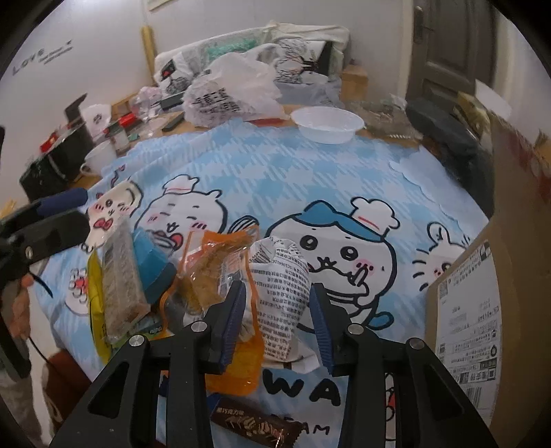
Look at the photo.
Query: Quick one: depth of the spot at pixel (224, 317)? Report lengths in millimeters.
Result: Estimated at 84 millimeters.
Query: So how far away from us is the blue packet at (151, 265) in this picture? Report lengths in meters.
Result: About 0.139 meters from the camera.
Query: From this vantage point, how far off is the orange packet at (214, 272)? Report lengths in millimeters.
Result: Depth: 167 millimeters.
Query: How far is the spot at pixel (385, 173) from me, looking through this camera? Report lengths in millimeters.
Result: Its depth is about 288 millimeters.
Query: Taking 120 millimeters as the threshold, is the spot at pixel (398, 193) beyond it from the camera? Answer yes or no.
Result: yes
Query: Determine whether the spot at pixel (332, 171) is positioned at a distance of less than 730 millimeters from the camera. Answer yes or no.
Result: yes
